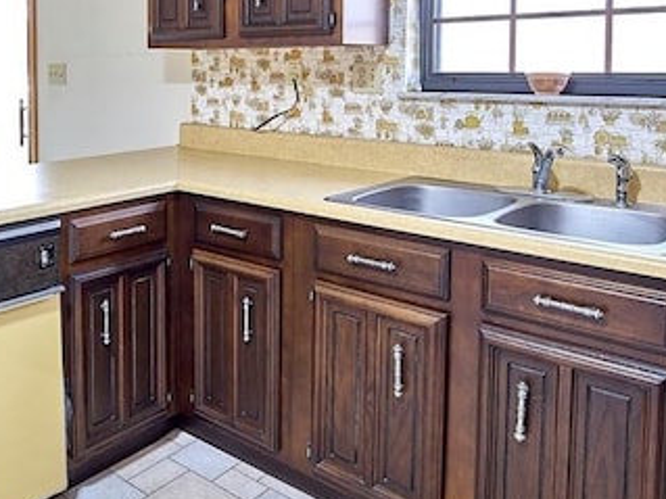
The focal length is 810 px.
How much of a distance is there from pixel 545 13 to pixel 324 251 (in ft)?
3.34

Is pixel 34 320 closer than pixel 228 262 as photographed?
Yes

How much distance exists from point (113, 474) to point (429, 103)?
1538 mm

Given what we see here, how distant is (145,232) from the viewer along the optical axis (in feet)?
7.94

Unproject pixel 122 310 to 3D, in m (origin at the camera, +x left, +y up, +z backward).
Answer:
(0.63, -0.18, -2.40)

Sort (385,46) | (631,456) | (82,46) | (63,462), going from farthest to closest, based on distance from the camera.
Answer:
1. (82,46)
2. (385,46)
3. (63,462)
4. (631,456)

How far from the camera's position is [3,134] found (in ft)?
15.6

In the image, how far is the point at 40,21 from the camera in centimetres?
409

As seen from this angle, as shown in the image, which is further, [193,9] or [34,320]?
[193,9]

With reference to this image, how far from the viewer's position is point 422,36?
9.03 ft

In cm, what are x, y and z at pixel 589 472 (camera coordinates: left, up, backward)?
(-54, -47, -186)

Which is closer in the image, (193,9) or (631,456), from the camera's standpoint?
(631,456)

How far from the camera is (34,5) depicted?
13.5 ft

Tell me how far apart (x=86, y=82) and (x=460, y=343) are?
2613mm

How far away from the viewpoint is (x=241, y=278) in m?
2.43

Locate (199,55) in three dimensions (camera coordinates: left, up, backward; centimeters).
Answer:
(55, 80, -329)

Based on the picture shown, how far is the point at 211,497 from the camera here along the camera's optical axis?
2.39 metres

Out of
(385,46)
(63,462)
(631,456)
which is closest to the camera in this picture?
(631,456)

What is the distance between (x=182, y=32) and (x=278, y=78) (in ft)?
1.31

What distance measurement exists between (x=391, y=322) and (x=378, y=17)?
106 cm

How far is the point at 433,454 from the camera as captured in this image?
82.7 inches

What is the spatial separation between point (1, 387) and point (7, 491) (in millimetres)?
290

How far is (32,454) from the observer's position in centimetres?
211
